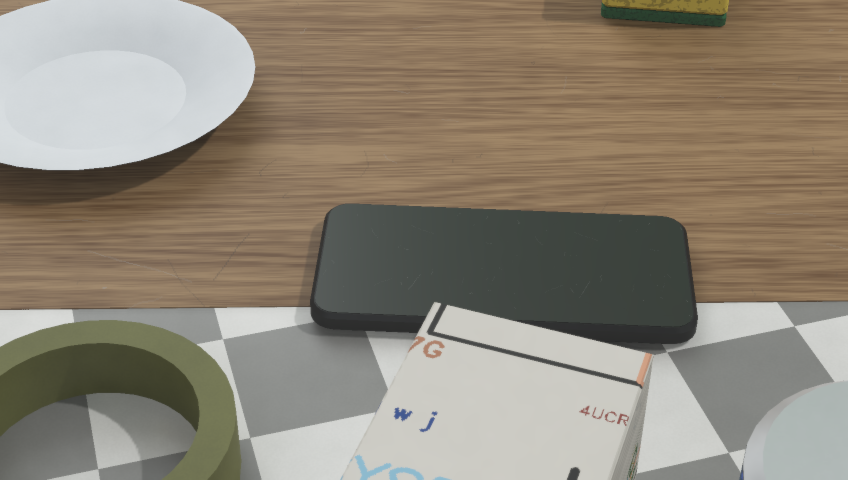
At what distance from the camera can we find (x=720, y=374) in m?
0.531

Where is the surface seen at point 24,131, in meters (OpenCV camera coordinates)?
(-0.173, -0.047, 0.639)

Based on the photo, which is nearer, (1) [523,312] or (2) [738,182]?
(1) [523,312]

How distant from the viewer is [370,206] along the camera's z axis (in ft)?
1.943

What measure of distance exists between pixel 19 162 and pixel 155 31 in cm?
12.0

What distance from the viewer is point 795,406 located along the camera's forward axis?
14.36 inches

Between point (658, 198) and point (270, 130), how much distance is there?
0.563 feet

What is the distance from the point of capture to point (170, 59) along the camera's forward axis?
0.683 meters

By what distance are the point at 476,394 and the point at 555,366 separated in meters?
0.024

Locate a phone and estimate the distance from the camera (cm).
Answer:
[506,270], 56.2 cm

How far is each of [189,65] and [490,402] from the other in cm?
33.5

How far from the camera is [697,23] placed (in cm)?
71.9

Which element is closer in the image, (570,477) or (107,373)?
(570,477)

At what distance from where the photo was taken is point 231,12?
72.7 cm

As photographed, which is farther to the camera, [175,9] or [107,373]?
[175,9]

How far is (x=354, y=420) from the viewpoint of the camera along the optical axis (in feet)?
1.680

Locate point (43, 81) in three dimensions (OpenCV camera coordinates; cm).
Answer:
(-17.3, -7.2, 67.0)

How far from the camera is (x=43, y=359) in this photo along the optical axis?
1.654ft
